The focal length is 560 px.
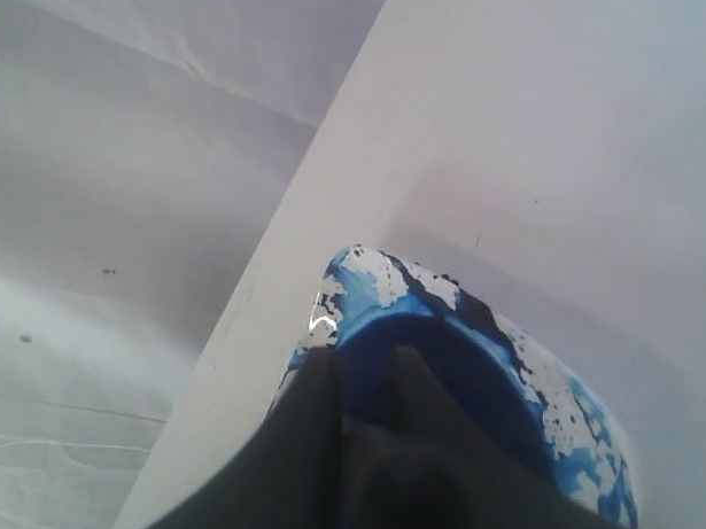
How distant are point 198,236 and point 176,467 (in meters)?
0.225

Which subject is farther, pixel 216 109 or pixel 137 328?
pixel 137 328

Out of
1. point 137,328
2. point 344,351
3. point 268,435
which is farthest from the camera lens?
point 137,328

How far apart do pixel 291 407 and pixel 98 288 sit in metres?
0.557

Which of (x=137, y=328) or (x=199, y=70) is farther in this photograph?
(x=137, y=328)

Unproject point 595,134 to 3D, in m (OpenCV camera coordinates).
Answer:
(0.106, -0.057, 0.247)

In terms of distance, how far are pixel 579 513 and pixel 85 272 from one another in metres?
0.592

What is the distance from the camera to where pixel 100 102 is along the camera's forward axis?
1.650ft

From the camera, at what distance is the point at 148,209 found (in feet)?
1.856

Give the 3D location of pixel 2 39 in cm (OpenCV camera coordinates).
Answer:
(-28.5, -18.3, 45.7)

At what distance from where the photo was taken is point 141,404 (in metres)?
0.686

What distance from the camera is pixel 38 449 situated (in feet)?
2.198

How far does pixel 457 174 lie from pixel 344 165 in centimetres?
13.1

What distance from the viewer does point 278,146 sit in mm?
578

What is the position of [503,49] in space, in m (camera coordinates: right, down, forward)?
(0.084, -0.121, 0.315)

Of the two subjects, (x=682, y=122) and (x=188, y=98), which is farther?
(x=188, y=98)

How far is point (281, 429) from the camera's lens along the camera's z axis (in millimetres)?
87

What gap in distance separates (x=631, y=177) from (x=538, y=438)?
0.359 ft

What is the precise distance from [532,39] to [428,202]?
0.103 m

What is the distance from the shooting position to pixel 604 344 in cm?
21.6

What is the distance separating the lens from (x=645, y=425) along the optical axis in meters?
0.196

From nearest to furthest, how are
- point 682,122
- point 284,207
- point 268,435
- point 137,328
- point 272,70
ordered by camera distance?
1. point 268,435
2. point 682,122
3. point 284,207
4. point 272,70
5. point 137,328

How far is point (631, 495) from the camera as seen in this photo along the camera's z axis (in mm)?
193
